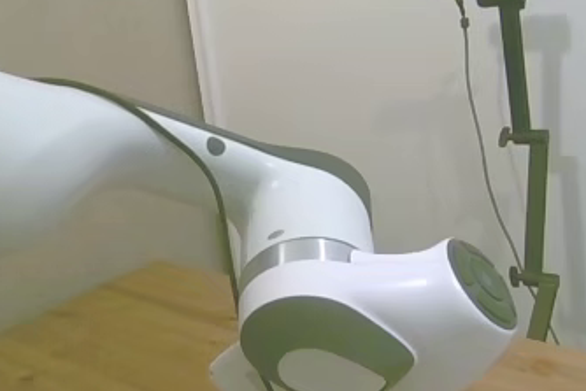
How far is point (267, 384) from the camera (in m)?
0.562
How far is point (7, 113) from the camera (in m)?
0.356
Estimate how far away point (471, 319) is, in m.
0.416
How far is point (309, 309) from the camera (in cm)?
40.4
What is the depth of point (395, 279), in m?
0.423
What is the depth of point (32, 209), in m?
0.364
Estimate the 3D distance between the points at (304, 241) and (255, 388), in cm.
18.7
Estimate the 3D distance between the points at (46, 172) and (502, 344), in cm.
29.3
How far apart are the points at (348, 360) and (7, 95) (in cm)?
24.5
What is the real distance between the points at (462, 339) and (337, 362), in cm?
7.9
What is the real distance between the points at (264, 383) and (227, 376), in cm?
3.7
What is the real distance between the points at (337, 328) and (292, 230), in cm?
7.4
